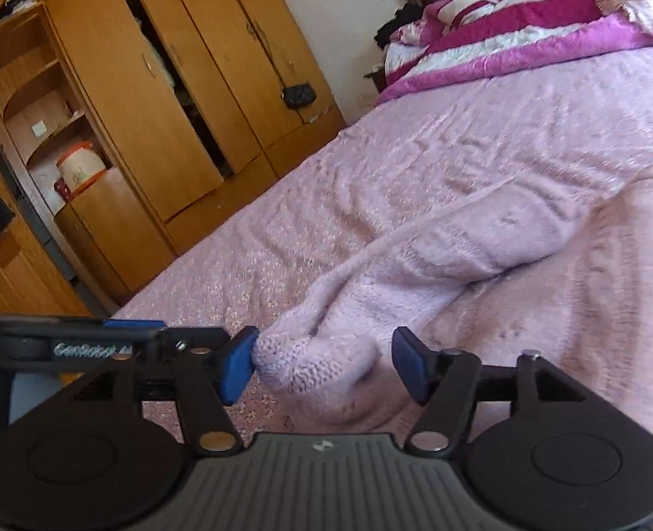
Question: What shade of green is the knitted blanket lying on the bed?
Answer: It's pale pink, not green.

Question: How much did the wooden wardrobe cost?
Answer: Can't tell from the photo.

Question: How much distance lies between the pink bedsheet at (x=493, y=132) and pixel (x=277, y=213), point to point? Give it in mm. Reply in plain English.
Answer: Taking depth into account, the pink bedsheet at (x=493, y=132) and pixel (x=277, y=213) are 403 mm apart.

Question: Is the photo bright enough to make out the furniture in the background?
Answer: Yes, it's lit well enough.

